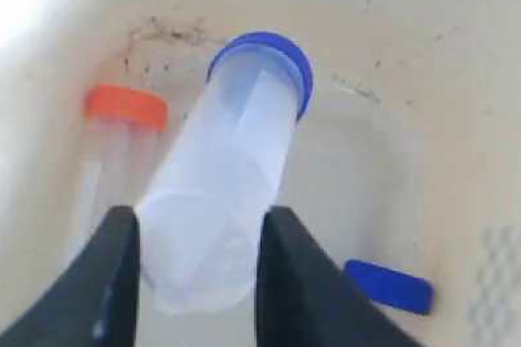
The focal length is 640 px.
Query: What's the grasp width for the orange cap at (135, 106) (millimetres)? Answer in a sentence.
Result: The real-world width of the orange cap at (135, 106) is close to 14 millimetres.
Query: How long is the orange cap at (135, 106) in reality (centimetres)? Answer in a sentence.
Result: A ruler laid along the orange cap at (135, 106) would read about 3.4 centimetres.
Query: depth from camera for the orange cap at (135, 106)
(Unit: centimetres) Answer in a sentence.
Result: Looking through the camera, the orange cap at (135, 106) is about 27.0 centimetres away.
